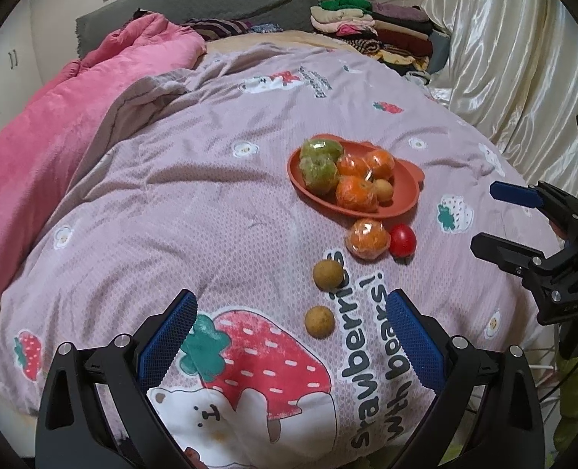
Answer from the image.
At what distance from the camera does the spot at pixel (340, 48) appear? I need it in cm. -> 82.1
How far from the camera would you say the spot at pixel (404, 175) is? I need it in cm. -> 25.7
If you measured from the camera, would the spot at pixel (419, 352) or the spot at pixel (135, 218) be closer? -> spot at pixel (419, 352)
depth from camera for the spot at pixel (382, 312)
I need it in cm. -> 18.3
